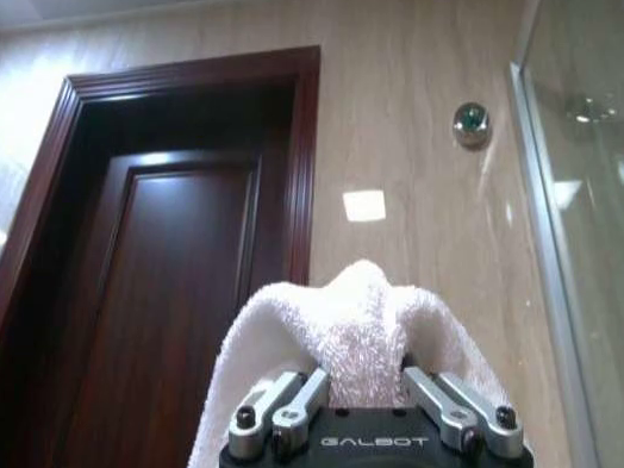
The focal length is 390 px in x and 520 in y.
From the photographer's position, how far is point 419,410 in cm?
14.2

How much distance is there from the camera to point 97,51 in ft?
4.507

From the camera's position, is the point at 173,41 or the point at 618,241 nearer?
the point at 618,241

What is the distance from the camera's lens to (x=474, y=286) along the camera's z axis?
2.654 feet

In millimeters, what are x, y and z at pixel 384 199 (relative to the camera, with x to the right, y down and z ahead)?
(178, -63, 935)

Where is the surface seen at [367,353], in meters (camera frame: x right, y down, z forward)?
(0.025, 0.041, 0.172)

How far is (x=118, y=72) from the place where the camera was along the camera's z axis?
1272 millimetres

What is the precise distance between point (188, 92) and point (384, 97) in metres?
0.585

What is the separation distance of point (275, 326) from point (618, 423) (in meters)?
0.702

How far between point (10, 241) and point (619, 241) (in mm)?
1404

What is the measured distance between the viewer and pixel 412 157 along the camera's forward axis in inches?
37.99

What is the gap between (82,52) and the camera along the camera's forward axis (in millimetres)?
1389

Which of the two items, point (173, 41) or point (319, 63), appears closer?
point (319, 63)

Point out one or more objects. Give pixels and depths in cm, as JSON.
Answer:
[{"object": "towel", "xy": [350, 326], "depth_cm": 18.0}]

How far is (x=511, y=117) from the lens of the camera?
3.135ft

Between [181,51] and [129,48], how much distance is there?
202 millimetres

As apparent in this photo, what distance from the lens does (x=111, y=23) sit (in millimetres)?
1417

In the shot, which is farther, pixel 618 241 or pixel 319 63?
pixel 319 63
